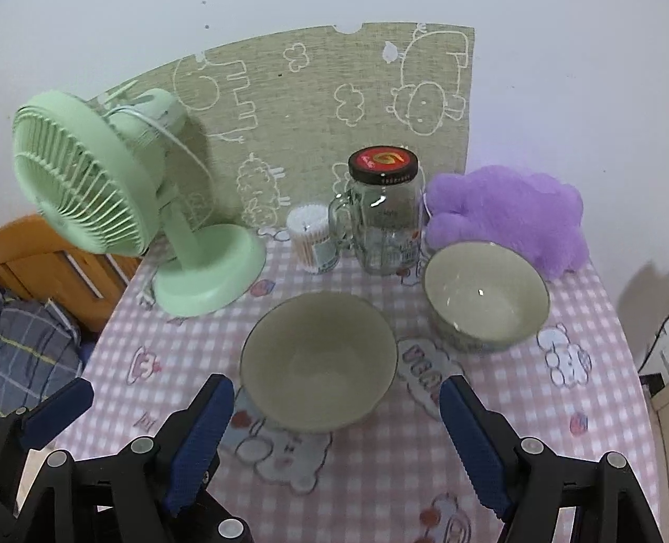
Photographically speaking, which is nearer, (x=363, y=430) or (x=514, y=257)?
(x=363, y=430)

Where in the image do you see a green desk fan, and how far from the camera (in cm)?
[92,177], 19.4 cm

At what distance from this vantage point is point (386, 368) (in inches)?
9.31

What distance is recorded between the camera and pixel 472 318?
312 millimetres

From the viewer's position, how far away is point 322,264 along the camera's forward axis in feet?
1.32

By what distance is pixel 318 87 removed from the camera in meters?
0.34

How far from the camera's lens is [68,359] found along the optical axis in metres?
0.65

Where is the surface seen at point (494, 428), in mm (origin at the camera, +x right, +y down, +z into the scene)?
(47, 45, 78)

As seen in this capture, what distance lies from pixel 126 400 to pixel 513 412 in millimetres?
423

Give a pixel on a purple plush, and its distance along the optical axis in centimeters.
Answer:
(507, 214), 33.0 centimeters

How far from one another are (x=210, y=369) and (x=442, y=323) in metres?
0.25

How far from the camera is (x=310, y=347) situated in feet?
0.95

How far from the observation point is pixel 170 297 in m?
0.39

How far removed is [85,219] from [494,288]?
400mm

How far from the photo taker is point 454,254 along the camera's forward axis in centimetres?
31.6

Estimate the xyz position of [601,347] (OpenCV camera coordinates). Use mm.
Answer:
(311, 82, 274)

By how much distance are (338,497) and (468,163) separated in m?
0.41

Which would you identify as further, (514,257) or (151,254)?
(151,254)

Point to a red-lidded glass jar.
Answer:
[383, 214]

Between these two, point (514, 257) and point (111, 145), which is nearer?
point (111, 145)
